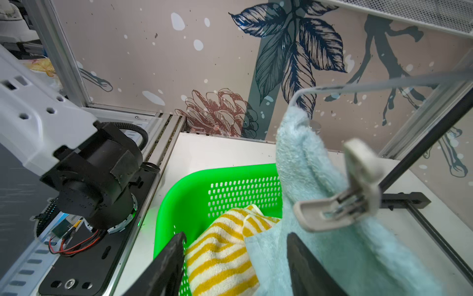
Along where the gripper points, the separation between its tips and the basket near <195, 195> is 12.7 cm.
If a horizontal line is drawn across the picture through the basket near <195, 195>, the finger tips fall below it.
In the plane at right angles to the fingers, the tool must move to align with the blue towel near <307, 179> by 5.1 cm right and 1.5 cm up.
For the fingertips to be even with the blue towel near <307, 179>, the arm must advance 3.4 cm.
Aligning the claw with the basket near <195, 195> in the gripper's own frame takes 6.1 cm left and 8.3 cm down.
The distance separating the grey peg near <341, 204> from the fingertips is 5.9 cm.
